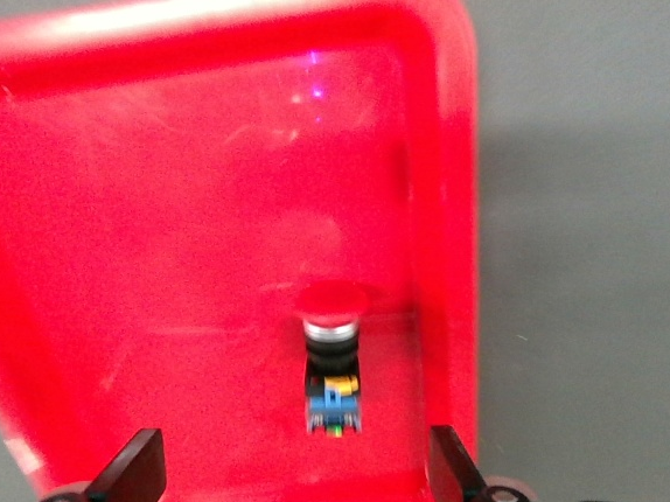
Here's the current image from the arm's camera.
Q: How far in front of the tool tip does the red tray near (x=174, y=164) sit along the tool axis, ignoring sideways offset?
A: 64 mm
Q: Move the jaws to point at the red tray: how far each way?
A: 64 mm to the left and 116 mm up
